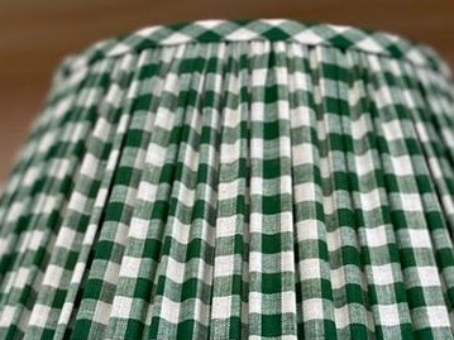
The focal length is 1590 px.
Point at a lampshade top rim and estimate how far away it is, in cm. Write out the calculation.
Pixel: (258, 36)
Endpoints: (68, 54), (444, 62)
Apparent size = sqrt((444 - 68)^2 + (62 - 54)^2) = 376 px
Actual size ≈ 14.4 cm
Distance from the camera = focal length * actual size / apparent size = 1590 * 14.4 / 376 = 60.9 cm
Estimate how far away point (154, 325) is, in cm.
56.0
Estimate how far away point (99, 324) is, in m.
0.57
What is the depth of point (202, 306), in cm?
56.6
